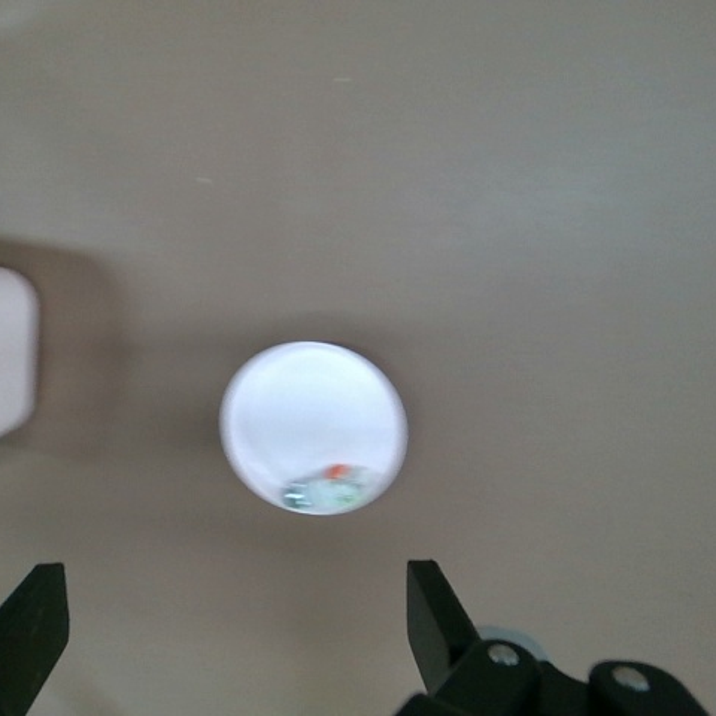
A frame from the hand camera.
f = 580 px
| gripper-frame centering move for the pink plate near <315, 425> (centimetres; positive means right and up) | (5.7, -5.9) |
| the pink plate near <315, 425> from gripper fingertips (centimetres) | 44.3 |
